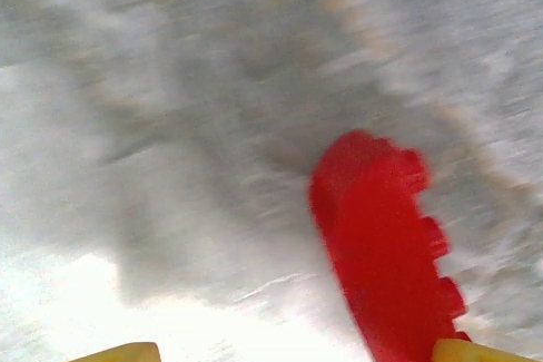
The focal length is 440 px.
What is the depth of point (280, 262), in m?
0.12
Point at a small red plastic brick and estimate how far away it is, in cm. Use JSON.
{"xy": [383, 244], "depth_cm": 9.2}
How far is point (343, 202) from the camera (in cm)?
8.9
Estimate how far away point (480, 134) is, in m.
0.12
